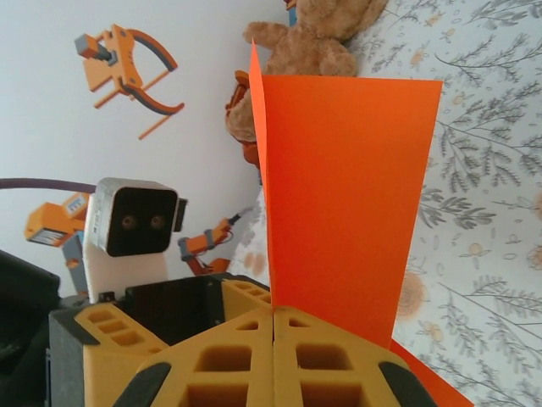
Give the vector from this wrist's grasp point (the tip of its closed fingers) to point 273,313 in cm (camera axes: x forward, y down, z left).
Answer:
(-0.7, -0.6, 0.0)

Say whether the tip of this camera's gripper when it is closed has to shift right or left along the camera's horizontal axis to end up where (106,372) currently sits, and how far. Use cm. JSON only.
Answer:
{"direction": "left", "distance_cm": 6.0}

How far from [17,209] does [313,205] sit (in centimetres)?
60.1

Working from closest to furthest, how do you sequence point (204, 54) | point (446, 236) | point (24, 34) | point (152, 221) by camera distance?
point (152, 221) → point (446, 236) → point (24, 34) → point (204, 54)

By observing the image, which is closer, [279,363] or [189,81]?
[279,363]

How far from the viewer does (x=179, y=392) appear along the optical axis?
0.184ft

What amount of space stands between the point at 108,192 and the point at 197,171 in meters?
0.458

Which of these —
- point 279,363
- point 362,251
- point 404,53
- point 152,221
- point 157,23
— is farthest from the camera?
point 157,23

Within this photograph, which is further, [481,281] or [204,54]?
[204,54]

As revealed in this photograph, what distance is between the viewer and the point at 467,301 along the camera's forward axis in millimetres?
263

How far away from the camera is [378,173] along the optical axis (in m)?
0.115

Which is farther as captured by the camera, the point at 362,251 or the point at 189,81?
the point at 189,81

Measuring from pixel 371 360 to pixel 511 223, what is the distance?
250 mm

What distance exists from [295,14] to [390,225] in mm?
622

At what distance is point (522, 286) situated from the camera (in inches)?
9.24

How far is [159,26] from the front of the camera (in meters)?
0.540

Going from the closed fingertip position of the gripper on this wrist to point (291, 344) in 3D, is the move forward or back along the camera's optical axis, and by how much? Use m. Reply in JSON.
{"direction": "back", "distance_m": 0.023}

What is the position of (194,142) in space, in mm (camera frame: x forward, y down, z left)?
(615, -111, 143)

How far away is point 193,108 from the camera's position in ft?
1.962

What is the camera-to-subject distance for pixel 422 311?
0.958ft

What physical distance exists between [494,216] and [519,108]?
0.092 m

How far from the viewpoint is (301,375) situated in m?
0.060

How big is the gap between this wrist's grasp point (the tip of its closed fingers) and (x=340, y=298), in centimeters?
4.2

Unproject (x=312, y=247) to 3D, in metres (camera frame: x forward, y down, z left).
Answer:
(0.119, 0.016, -0.014)

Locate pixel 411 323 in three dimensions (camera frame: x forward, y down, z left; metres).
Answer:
(0.297, 0.108, -0.125)

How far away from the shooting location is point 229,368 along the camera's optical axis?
0.074 meters

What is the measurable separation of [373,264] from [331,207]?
29mm
